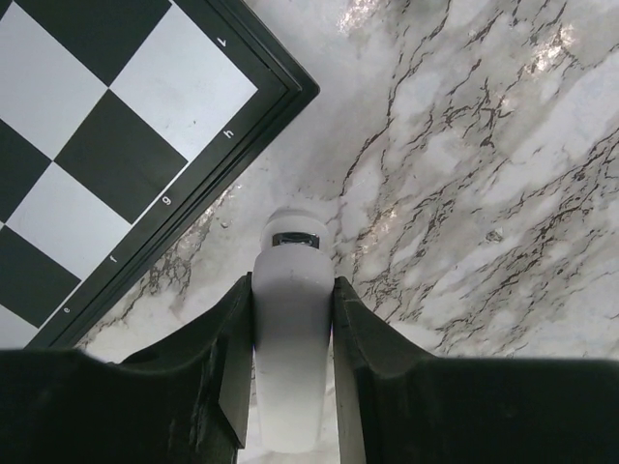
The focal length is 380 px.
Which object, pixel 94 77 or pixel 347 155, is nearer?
pixel 94 77

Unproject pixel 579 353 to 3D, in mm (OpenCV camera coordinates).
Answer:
(137, 60, 192)

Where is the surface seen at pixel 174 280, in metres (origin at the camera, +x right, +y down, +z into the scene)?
(-0.065, 0.021, 0.179)

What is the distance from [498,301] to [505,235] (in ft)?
0.113

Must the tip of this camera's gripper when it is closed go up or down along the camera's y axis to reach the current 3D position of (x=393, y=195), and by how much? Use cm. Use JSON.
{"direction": "up", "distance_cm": 3.6}

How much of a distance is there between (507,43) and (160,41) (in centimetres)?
12.3

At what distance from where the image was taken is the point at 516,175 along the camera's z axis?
0.517 ft

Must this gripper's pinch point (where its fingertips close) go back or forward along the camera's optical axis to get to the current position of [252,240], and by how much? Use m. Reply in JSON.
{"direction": "forward", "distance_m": 0.022}

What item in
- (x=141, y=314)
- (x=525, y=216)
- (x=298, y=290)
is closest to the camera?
(x=298, y=290)

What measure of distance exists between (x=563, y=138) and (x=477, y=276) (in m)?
0.068

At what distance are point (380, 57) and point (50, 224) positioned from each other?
0.468 feet

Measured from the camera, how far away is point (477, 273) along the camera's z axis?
0.175m

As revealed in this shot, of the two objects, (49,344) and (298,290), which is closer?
(298,290)

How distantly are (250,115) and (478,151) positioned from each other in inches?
3.63

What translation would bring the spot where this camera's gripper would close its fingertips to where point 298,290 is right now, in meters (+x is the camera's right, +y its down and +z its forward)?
(0.002, -0.002, -0.030)

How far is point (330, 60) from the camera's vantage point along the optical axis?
14.2cm

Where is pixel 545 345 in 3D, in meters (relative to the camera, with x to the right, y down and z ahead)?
(0.118, 0.055, 0.191)

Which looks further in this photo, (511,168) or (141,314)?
(141,314)

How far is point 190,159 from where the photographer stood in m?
0.136

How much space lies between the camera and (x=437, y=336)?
190 millimetres

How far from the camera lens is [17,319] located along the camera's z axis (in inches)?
6.48

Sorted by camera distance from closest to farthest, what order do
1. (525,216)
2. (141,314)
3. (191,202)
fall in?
1. (191,202)
2. (525,216)
3. (141,314)

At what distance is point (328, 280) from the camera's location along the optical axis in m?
0.124

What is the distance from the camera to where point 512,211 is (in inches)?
6.44

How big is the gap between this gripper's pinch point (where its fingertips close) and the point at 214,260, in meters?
0.047

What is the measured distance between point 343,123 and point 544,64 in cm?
7.8

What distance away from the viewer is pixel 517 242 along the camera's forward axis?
0.169m
